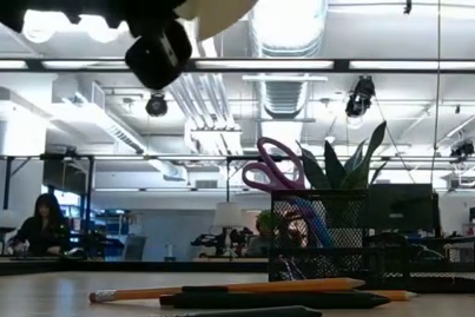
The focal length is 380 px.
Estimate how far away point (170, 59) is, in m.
0.378
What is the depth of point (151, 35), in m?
0.324
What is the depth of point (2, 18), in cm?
34.1
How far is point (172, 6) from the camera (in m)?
0.300
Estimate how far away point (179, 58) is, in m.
0.386
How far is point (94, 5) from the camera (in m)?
0.312
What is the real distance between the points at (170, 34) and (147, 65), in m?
0.056
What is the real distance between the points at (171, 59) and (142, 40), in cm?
3.2
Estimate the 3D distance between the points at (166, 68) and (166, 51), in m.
0.019
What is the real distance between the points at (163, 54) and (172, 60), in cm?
1.1
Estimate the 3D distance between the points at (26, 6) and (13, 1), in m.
0.010
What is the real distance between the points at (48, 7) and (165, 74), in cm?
11.0
